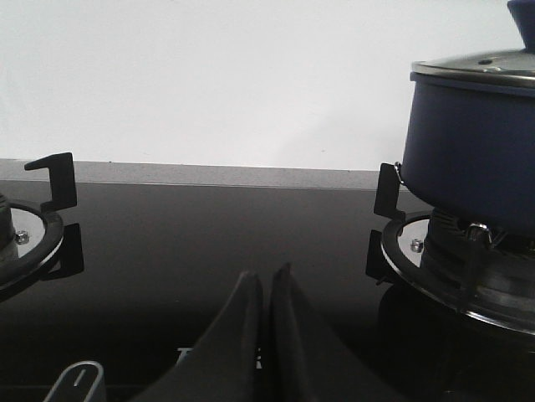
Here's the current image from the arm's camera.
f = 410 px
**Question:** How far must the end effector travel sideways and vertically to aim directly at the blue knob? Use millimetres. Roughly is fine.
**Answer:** right by 166 mm, up by 81 mm

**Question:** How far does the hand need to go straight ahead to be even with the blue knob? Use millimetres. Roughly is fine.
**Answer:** 190 mm

